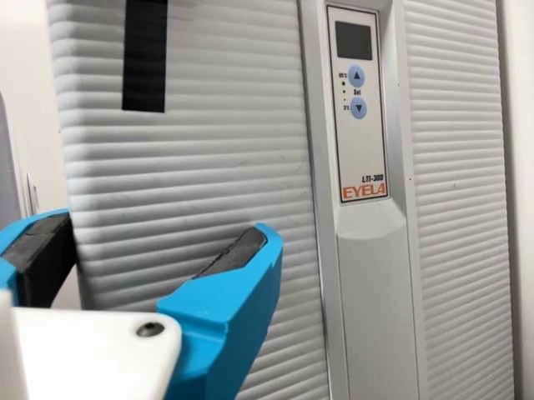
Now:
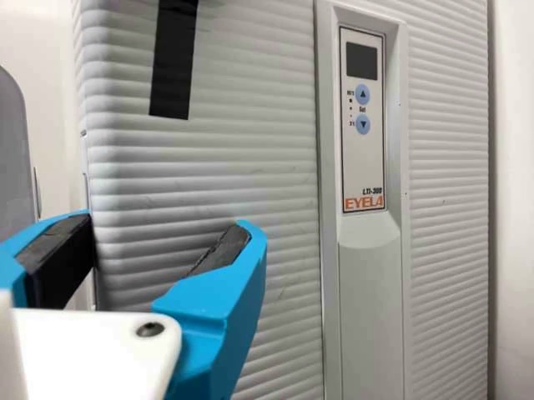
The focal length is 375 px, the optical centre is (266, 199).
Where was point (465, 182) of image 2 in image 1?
[478, 165]
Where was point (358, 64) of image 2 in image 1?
[349, 44]
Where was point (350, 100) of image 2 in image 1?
[343, 83]
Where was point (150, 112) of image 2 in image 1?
[123, 107]
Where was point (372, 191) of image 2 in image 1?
[373, 178]
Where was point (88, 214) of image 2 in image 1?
[68, 214]
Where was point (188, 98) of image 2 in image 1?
[163, 90]
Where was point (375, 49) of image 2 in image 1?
[368, 27]
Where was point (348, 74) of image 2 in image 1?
[339, 56]
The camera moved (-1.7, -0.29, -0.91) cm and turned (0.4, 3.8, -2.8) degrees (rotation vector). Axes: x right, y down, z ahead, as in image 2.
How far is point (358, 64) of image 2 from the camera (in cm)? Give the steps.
Same point in image 1: (349, 44)
Lens distortion: small
Without the rotation = (349, 44) rotated by (-0.4, -3.8, 2.8) degrees = (330, 53)
Shift in x = 330 - 358 = -28 px
Pixels from centre = 330 - 266 = 64 px
Depth = (focal length * move right - pixels from centre * move ahead) / shift = (375 * (-1.7) - 64 * (-0.91)) / (-28) = (-637.5 - (-58.24)) / (-28) = -579.26 / (-28) = 20.7 cm
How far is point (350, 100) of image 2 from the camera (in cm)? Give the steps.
Same point in image 1: (343, 83)
Lens distortion: small
Without the rotation = (343, 83) rotated by (-0.4, -3.8, 2.8) degrees = (323, 90)
Shift in x = 323 - 350 = -27 px
Pixels from centre = 323 - 266 = 57 px
Depth = (focal length * move right - pixels from centre * move ahead) / shift = (375 * (-1.7) - 57 * (-0.91)) / (-27) = (-637.5 - (-51.87)) / (-27) = -585.63 / (-27) = 21.7 cm
